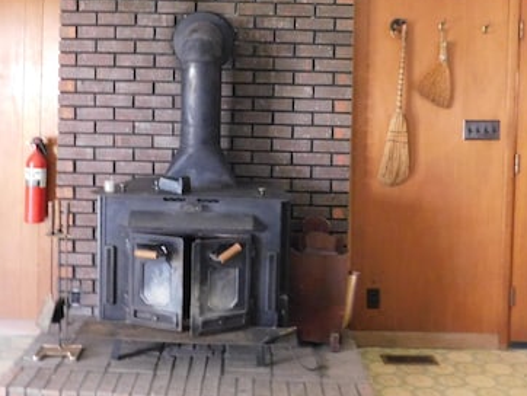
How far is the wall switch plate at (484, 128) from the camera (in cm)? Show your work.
Edge pixels: (463, 130), (500, 130)
True span ≈ 18.8 cm
Span in the image = 500 − 463 = 37 px
Focal length ≈ 580 px
Distance = focal length × true span ÷ span in the image = 580 × 18.8 ÷ 37 = 294.7 cm
